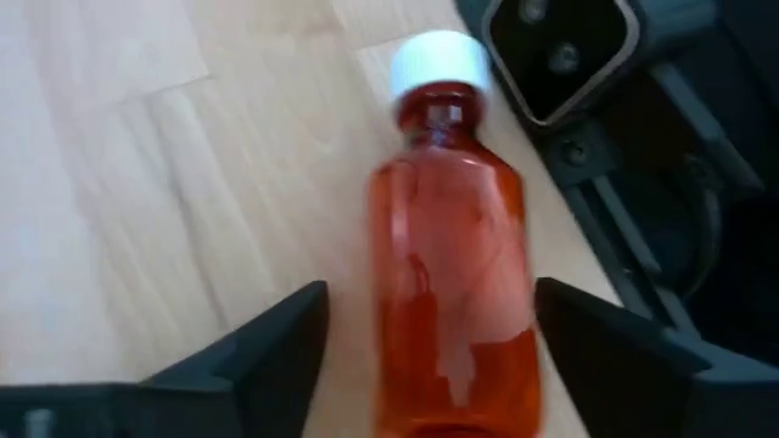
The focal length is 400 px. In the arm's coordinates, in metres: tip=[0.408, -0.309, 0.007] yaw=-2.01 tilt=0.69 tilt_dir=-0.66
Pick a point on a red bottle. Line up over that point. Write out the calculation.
Red bottle: pixel (457, 292)
Spot straight below the gripper: (429, 291)
Offset right in the image ≈ 0.000 m
Offset up in the image ≈ -0.003 m
Image right, in the arm's axes = (cos(yaw), sin(yaw)) = (cos(-2.01), sin(-2.01)) = (-0.425, -0.905)
Image up, in the arm's axes = (-sin(yaw), cos(yaw)) = (0.905, -0.425)
Move = offset right * image right + offset up * image up = 0.000 * (-0.425, -0.905) + (-0.003) * (0.905, -0.425) = (-0.003, 0.001) m
Target = tip + move = (0.408, -0.309) + (-0.003, 0.001) = (0.405, -0.308) m
Length of the move = sqrt((-0.003)^2 + 0.001^2) = 0.003 m
Lined up already (within 0.02 m)? 0.003 < 0.02, so yes
